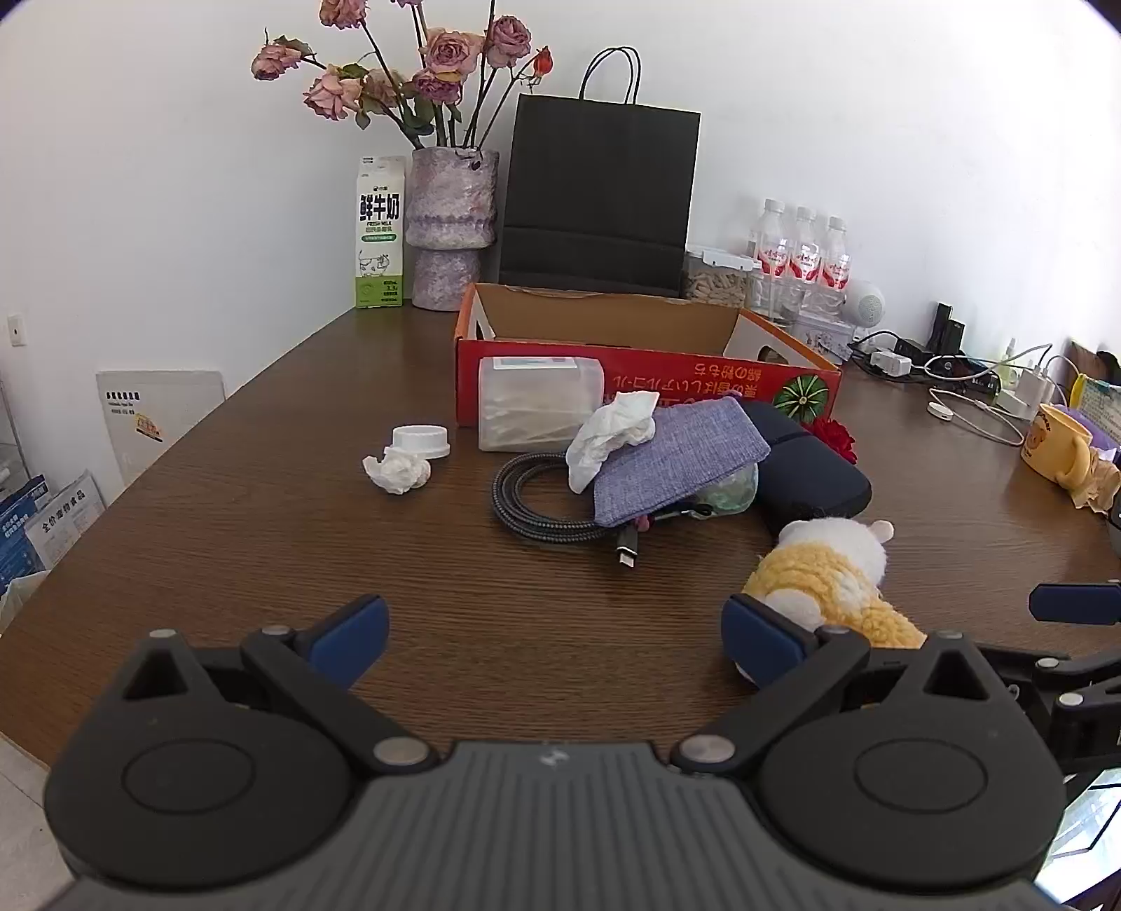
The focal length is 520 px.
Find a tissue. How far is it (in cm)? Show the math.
Pixel: (624, 422)
Opposite edges: (568, 466), (659, 396)
Size in the image = sqrt((659 - 568)^2 + (466 - 396)^2) = 115 px
Actual size: about 7.0 cm
Distance from the camera = focal length * actual size / size in the image = 520 * 7.0 / 115 = 31.7 cm
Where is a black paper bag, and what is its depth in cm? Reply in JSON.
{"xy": [601, 179], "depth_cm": 63.6}
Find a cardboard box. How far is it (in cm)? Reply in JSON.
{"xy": [706, 361], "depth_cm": 37.9}
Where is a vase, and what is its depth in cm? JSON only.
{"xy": [449, 210], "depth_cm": 64.5}
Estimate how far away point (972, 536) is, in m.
0.33
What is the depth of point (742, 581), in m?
0.28
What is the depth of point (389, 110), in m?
0.56
